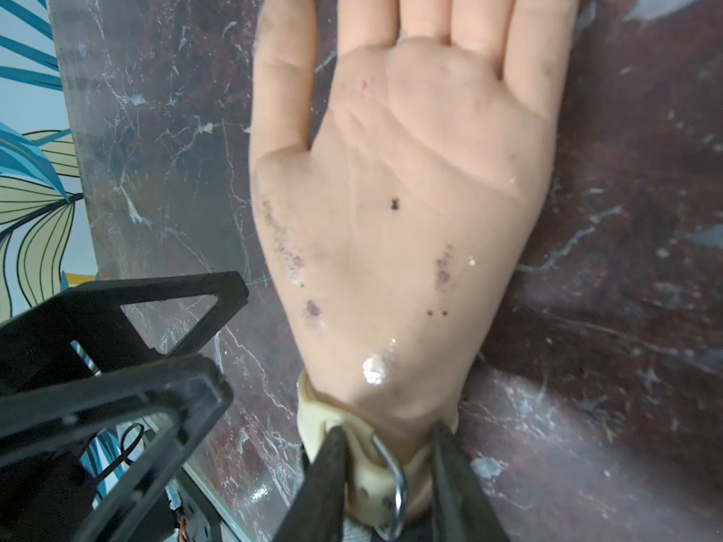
Prompt: Keeping the beige strap at pixel x=332, y=417 still, would the gripper need to go left to be in line with it?
Response: Yep.

Prompt: Looking through the camera, how would the beige strap at pixel x=332, y=417 have to move, left/right, up/down and forward/back, to end up at the small metal buckle at pixel x=390, y=533? [centimeters]
Response: Right: 1.5 centimetres; down: 2.2 centimetres; back: 0.9 centimetres.

